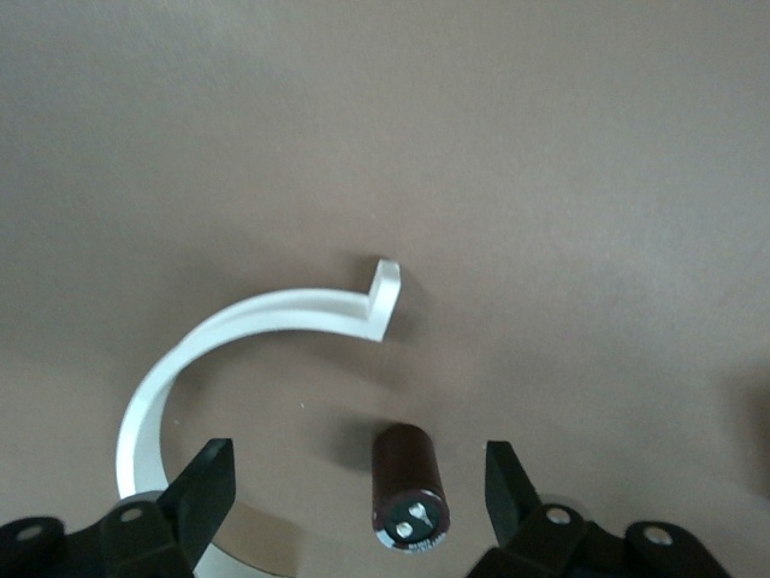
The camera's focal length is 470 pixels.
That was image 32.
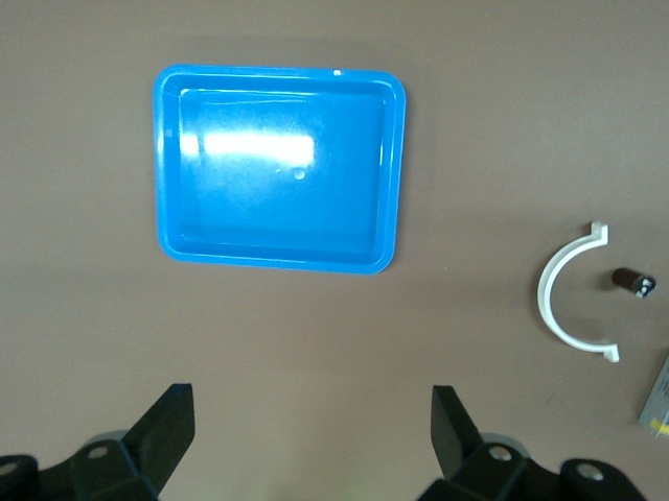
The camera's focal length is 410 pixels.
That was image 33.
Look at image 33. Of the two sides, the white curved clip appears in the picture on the right.
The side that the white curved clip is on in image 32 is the left.
